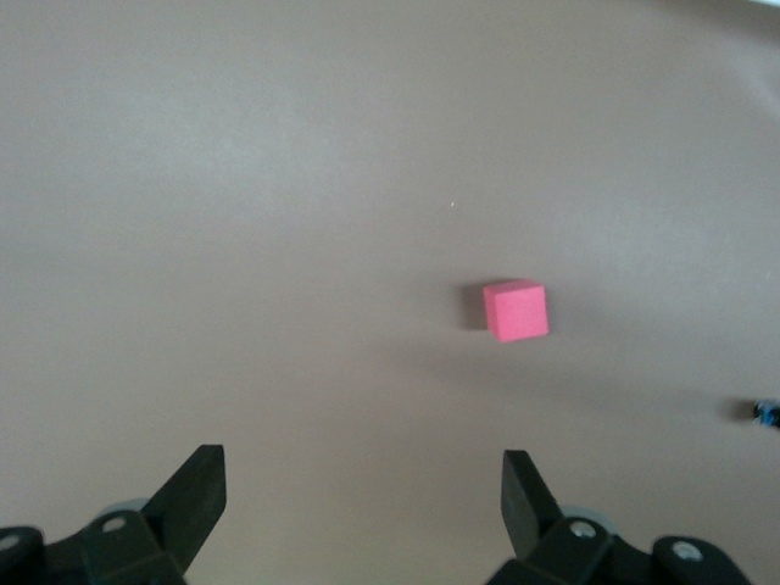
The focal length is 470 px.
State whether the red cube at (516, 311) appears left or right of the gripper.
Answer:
Right
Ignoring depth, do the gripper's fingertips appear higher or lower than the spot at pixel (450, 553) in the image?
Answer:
Higher
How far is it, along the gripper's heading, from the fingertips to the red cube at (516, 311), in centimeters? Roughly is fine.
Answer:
40cm
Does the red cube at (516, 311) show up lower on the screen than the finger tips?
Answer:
No
